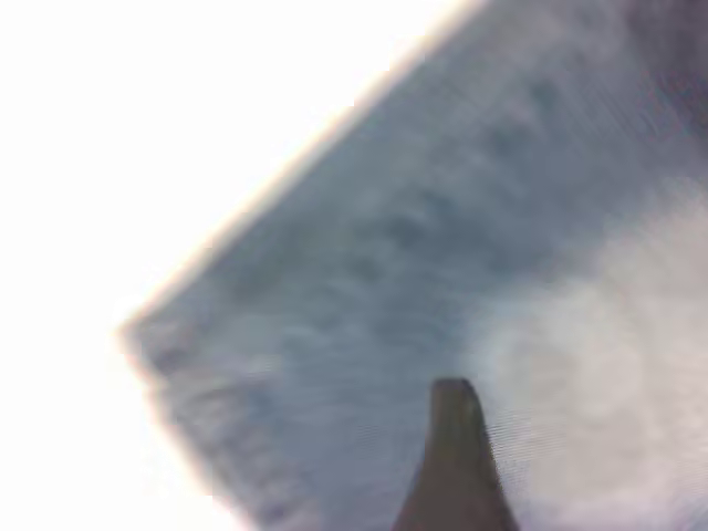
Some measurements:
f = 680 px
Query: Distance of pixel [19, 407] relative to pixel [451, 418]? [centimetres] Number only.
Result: 25.9
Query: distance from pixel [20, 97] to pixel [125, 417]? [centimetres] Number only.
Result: 15.5
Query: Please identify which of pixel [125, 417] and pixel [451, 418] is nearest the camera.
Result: pixel [451, 418]
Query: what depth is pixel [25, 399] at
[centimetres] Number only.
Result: 30.5
